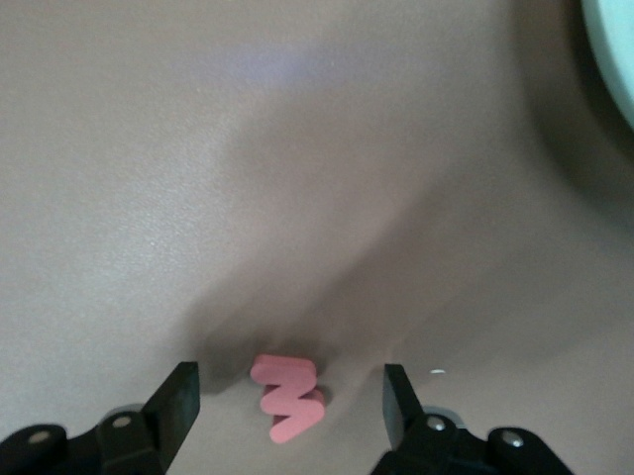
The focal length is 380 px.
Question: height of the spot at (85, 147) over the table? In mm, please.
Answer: 0

